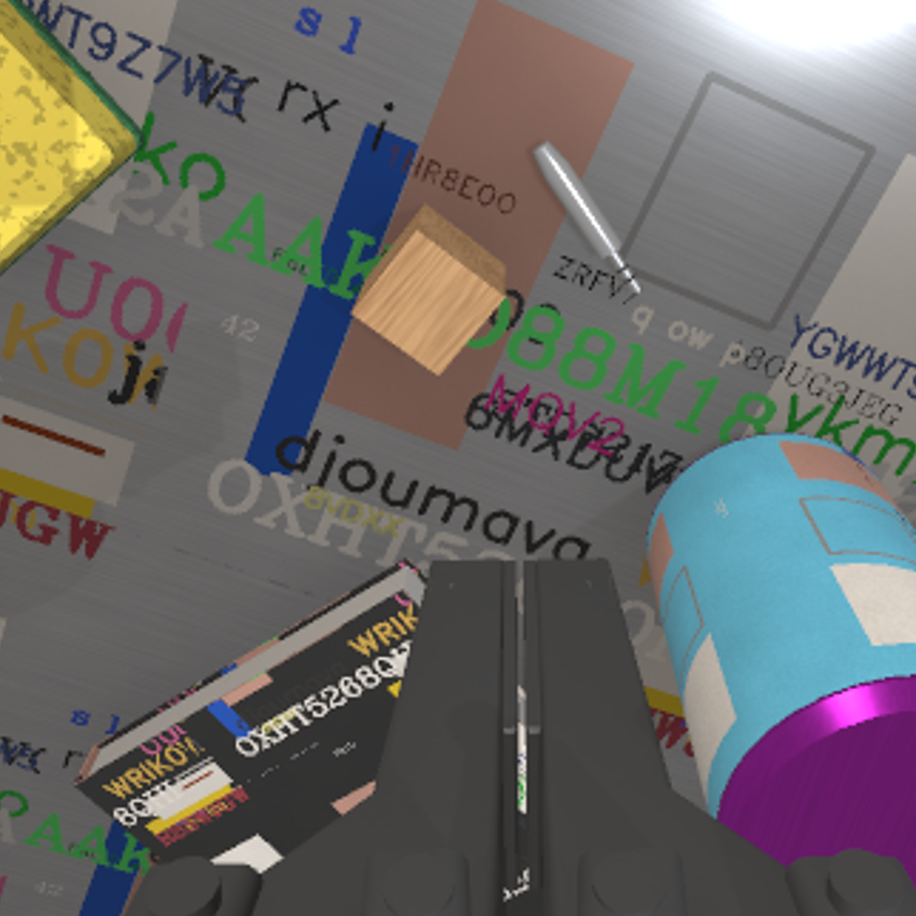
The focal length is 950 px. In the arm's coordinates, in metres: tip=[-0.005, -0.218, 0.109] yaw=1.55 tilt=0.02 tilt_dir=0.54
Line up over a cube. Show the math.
Cube: pixel (430, 291)
Where the gripper would land: (508, 232)
Offset right in the picture ≈ -0.020 m
Offset up in the picture ≈ -0.007 m
Picture right, in the arm's axes = (cos(yaw), sin(yaw)) = (cos(1.55), sin(1.55)) = (0.021, 1.000)
Picture up, in the arm's axes = (-sin(yaw), cos(yaw)) = (-1.000, 0.021)
Move = offset right · picture right + offset up · picture up = -0.020 · (0.021, 1.000) + (-0.007) · (-1.000, 0.021) = (0.007, -0.020) m
Goal = tip + move = (-0.005, -0.218) + (0.007, -0.020) = (0.002, -0.238) m
Length of the move = √(0.007² + (-0.020)²) = 0.021 m
Lined up to begin with (within 0.02 m)? 0.021 ≥ 0.02, so no
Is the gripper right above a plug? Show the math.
Plug: pixel (584, 211)
Where the gripper would land: (508, 232)
Offset right in the picture ≈ 0.020 m
Offset up in the picture ≈ 0.006 m
Picture right, in the arm's axes = (cos(yaw), sin(yaw)) = (cos(1.55), sin(1.55)) = (0.021, 1.000)
Picture up, in the arm's axes = (-sin(yaw), cos(yaw)) = (-1.000, 0.021)
Move = offset right · picture right + offset up · picture up = 0.020 · (0.021, 1.000) + 0.006 · (-1.000, 0.021) = (-0.006, 0.020) m
Goal = tip + move = (-0.005, -0.218) + (-0.006, 0.020) = (-0.011, -0.198) m
Length of the move = √((-0.006)² + 0.020²) = 0.021 m
Lined up (within 0.02 m)? 0.021 ≥ 0.02, so no
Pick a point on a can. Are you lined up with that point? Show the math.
Can: pixel (851, 681)
Where the gripper would land: (508, 232)
Offset right in the picture ≈ 0.064 m
Offset up in the picture ≈ -0.062 m
Picture right, in the arm's axes = (cos(yaw), sin(yaw)) = (cos(1.55), sin(1.55)) = (0.021, 1.000)
Picture up, in the arm's axes = (-sin(yaw), cos(yaw)) = (-1.000, 0.021)
Move = offset right · picture right + offset up · picture up = 0.064 · (0.021, 1.000) + (-0.062) · (-1.000, 0.021) = (0.063, 0.063) m
Goal = tip + move = (-0.005, -0.218) + (0.063, 0.063) = (0.058, -0.155) m
Length of the move = √(0.063² + 0.063²) = 0.089 m
Lined up (within 0.02 m)? 0.089 ≥ 0.02, so no
